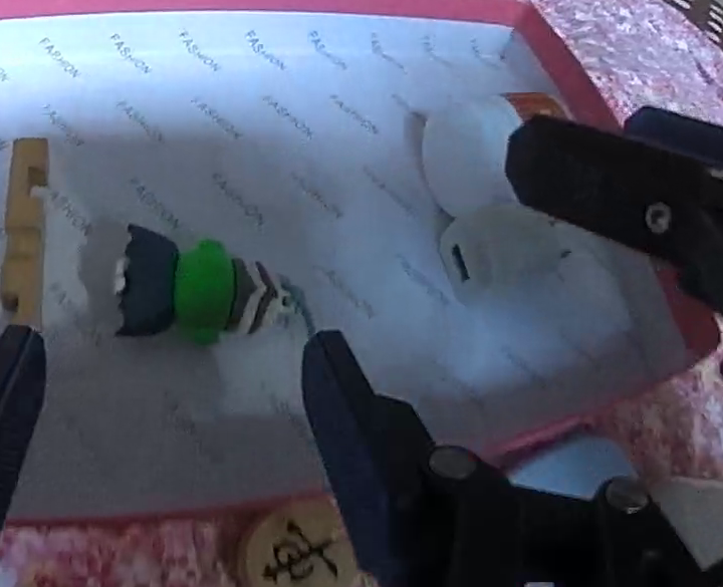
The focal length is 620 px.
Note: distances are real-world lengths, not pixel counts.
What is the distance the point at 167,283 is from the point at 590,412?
124 millimetres

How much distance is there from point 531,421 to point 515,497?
0.376 ft

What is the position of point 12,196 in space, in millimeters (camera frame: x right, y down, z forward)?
(-97, -26, 151)

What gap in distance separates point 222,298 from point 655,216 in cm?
10.4

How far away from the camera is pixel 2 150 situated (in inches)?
6.62

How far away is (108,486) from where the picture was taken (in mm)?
139

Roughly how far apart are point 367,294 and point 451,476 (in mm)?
109

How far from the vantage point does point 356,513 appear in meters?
0.091

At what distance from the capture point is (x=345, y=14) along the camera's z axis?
0.758ft

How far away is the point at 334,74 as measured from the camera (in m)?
0.233

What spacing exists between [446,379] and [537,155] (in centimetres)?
8.7

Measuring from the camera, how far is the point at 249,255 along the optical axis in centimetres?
18.2

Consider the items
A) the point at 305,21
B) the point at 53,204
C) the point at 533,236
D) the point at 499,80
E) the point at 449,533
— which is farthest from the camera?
the point at 499,80

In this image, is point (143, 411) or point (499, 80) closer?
point (143, 411)

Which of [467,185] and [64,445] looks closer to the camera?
[64,445]

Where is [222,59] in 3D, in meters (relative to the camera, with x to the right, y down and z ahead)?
(-0.051, -0.089, 0.218)

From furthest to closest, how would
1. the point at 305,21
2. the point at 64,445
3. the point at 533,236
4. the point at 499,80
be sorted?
the point at 499,80 > the point at 305,21 > the point at 533,236 > the point at 64,445

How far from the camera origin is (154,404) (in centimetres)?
15.3

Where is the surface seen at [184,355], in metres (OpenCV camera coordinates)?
(-0.047, 0.017, 0.161)

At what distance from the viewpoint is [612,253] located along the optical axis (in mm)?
237

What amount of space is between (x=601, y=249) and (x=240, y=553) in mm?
175

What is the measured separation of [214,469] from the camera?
0.151m
